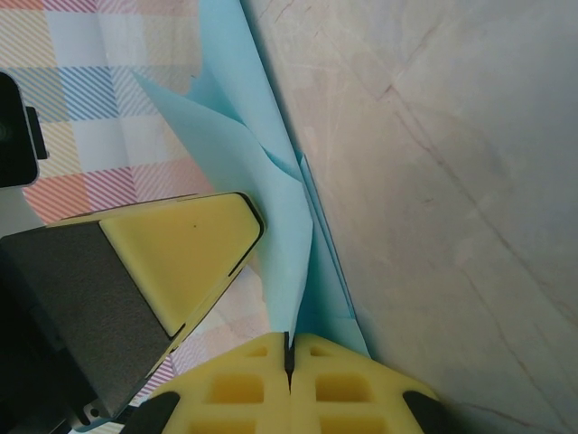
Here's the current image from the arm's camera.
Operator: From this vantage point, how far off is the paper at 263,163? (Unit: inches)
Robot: It's 3.9 inches away.
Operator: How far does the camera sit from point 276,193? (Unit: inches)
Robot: Somewhere near 3.8 inches.
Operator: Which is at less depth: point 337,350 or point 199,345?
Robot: Point 337,350 is nearer.
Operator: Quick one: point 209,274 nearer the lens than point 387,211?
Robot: no
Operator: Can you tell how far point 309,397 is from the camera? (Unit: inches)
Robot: Estimated at 2.4 inches.
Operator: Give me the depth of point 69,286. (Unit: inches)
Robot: I'd estimate 3.6 inches.
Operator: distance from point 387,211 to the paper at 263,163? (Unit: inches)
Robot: Looks like 1.8 inches.
